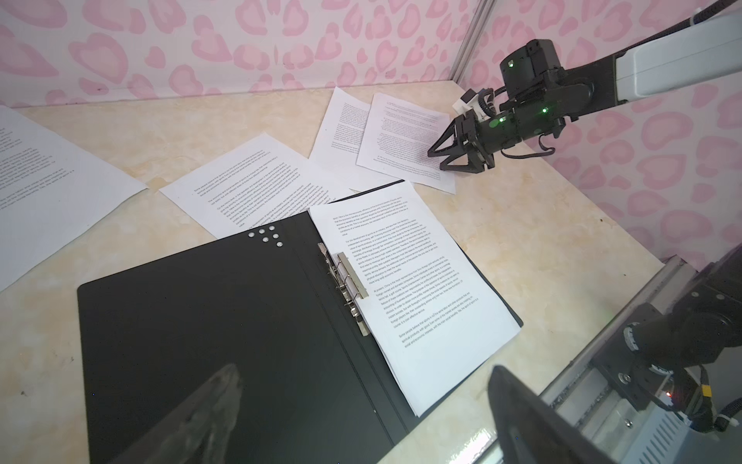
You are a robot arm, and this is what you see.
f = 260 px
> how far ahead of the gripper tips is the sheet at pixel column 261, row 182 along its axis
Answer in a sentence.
In the pointing direction, the distance still to close between the jaws and the sheet at pixel column 261, row 182 is 36.4 centimetres.
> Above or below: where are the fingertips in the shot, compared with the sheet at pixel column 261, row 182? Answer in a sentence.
In the shot, the fingertips are below the sheet at pixel column 261, row 182.
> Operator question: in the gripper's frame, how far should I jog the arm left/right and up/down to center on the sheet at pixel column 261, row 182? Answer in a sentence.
In the tool frame, pointing the fingers straight at the sheet at pixel column 261, row 182 calls for a shift of 16.3 centimetres to the left and 3.9 centimetres down.
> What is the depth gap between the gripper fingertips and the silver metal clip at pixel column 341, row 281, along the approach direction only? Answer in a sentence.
Moving straight along its axis, the tool tip reaches the level of the silver metal clip at pixel column 341, row 281 after 23.1 centimetres.
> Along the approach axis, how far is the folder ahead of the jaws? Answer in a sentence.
The approach depth from the fingertips to the folder is about 18.1 centimetres.
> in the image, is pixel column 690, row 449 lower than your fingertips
Yes.
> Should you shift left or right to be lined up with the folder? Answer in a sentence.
To line up with the folder, the gripper must shift left.
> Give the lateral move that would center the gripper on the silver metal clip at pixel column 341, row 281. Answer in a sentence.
Lining my fingers up with the silver metal clip at pixel column 341, row 281 takes a sideways move of 2.5 centimetres to the left.
